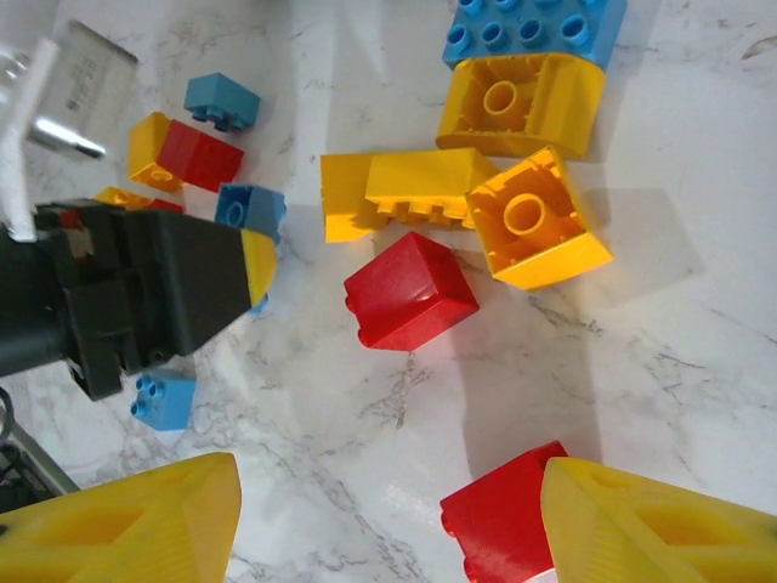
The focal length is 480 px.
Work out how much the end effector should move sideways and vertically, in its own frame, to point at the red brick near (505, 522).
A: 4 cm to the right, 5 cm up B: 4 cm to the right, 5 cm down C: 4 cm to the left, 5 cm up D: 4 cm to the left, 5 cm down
B: 4 cm to the right, 5 cm down
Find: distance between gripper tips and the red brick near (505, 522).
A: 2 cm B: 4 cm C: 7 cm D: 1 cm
C: 7 cm
